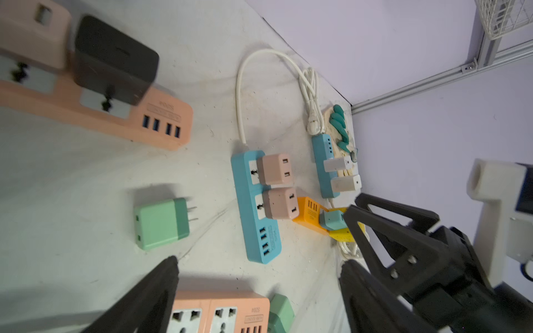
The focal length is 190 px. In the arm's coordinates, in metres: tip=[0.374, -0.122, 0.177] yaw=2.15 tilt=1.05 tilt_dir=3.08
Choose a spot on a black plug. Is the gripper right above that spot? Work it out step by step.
Black plug: pixel (115, 57)
Spot straight below the gripper: (163, 248)
Gap right in the picture ≈ -0.072 m
Gap up in the picture ≈ 0.127 m
Picture right, in the arm's axes = (cos(yaw), sin(yaw)) = (cos(2.15), sin(2.15)) = (-0.547, 0.837)
Picture up, in the arm's axes = (-sin(yaw), cos(yaw)) = (-0.837, -0.547)
Move = gap right * picture right + gap up * picture up = -0.072 * (-0.547, 0.837) + 0.127 * (-0.837, -0.547) = (-0.067, -0.130) m
New position = tip + move = (0.374, -0.122) + (-0.067, -0.130) = (0.307, -0.252) m
Length of the move = sqrt((-0.067)^2 + (-0.130)^2) = 0.146 m
Lined up (within 0.02 m)? 0.146 >= 0.02, so no
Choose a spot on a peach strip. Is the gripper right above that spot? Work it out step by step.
Peach strip: pixel (161, 123)
Spot straight below the gripper: (163, 248)
Gap right in the picture ≈ -0.022 m
Gap up in the picture ≈ 0.116 m
Picture right, in the arm's axes = (cos(yaw), sin(yaw)) = (cos(2.15), sin(2.15)) = (-0.547, 0.837)
Picture up, in the arm's axes = (-sin(yaw), cos(yaw)) = (-0.837, -0.547)
Move = gap right * picture right + gap up * picture up = -0.022 * (-0.547, 0.837) + 0.116 * (-0.837, -0.547) = (-0.085, -0.082) m
New position = tip + move = (0.374, -0.122) + (-0.085, -0.082) = (0.289, -0.204) m
Length of the move = sqrt((-0.085)^2 + (-0.082)^2) = 0.118 m
Lined up (within 0.02 m)? 0.118 >= 0.02, so no
